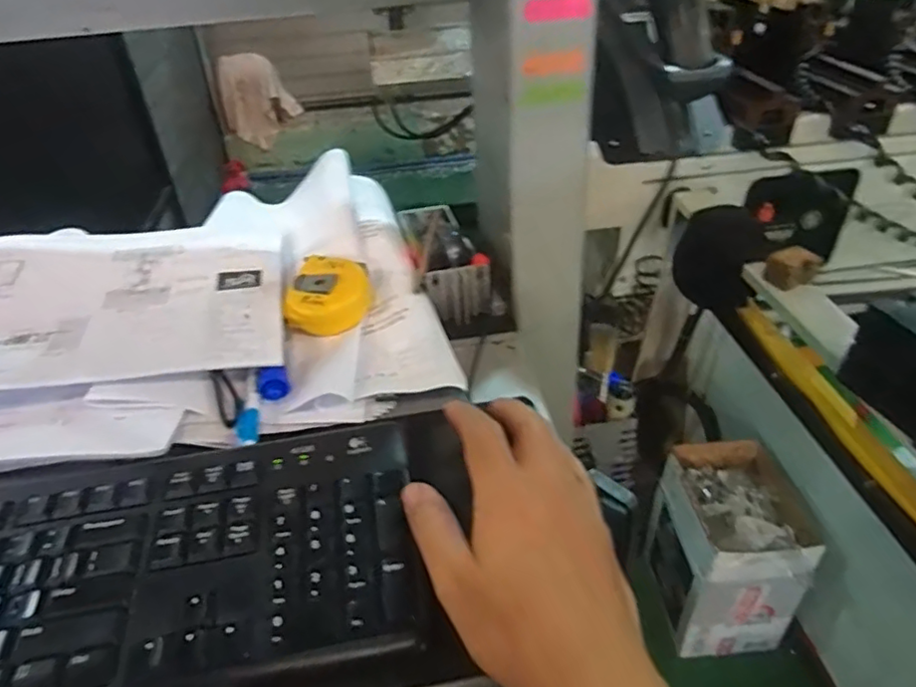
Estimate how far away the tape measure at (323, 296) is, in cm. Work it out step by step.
Edges: (283, 296), (374, 296)
True size ≈ 7.4 cm
Size in pixels = 374 - 283 = 91 px
Focal length ≈ 610 px
Depth = focal length × true size / size in pixels = 610 × 7.4 / 91 = 49.6 cm
